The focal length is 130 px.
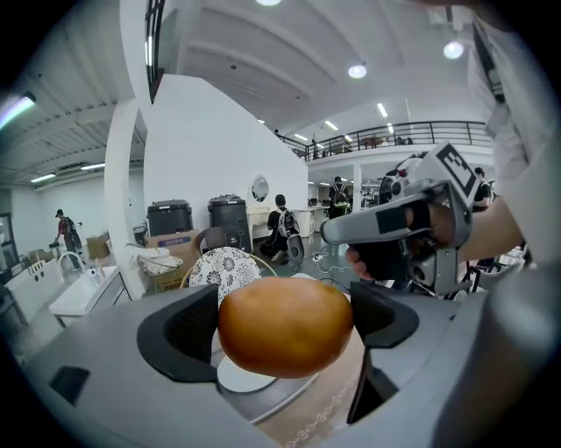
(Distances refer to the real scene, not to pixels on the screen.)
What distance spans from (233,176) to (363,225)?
2.672 metres

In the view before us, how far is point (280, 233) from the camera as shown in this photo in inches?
83.45

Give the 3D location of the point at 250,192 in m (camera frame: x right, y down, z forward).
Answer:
(-0.673, -0.621, 2.685)

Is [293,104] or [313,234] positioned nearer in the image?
[313,234]

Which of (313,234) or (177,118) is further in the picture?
(313,234)

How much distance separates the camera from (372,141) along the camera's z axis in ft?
12.736

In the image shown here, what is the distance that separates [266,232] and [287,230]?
107.9 cm

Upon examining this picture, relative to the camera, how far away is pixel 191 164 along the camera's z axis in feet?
6.205

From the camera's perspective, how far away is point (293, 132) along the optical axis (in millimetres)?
6529

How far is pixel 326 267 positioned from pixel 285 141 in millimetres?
5424

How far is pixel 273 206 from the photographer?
10.214ft

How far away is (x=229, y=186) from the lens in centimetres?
237.5

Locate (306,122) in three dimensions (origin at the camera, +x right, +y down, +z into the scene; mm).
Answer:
(1211, -5137, 5750)

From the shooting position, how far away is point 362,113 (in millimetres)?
4384

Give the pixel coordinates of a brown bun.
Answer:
(286, 325)

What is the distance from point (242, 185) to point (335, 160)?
409.1 cm

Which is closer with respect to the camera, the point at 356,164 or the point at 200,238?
the point at 200,238

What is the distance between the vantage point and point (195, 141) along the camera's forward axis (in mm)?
1844
